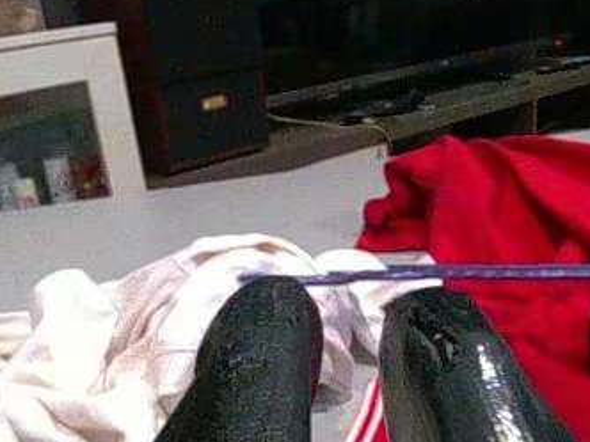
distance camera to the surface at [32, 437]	294 millimeters
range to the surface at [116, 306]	376 millimeters
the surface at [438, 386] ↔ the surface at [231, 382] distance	21 millimeters
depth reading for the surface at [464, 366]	73 millimeters
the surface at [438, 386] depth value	72 millimeters
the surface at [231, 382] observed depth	70 millimeters
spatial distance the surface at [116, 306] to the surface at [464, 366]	325 millimeters
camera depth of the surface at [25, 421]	296 millimeters
